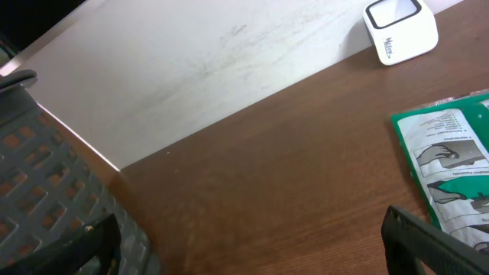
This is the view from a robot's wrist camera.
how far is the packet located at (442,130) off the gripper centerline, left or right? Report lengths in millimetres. right: 212 millimetres
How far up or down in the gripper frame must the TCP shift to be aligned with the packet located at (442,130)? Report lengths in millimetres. down: 37 millimetres
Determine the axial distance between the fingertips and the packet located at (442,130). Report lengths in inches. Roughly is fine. 7 inches
